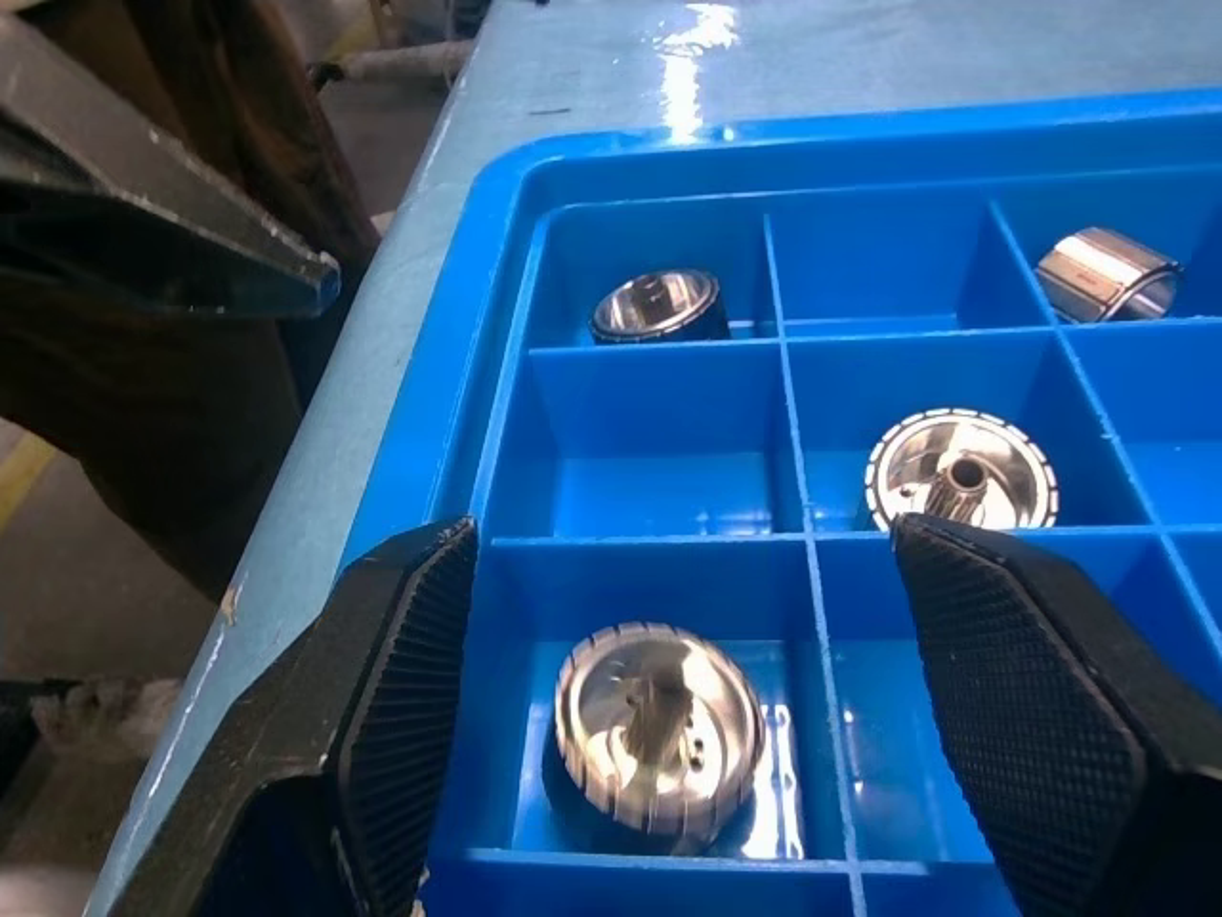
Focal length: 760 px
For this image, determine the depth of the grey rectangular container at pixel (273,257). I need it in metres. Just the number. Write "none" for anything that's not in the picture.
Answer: none
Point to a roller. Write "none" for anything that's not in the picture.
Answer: (652,717)
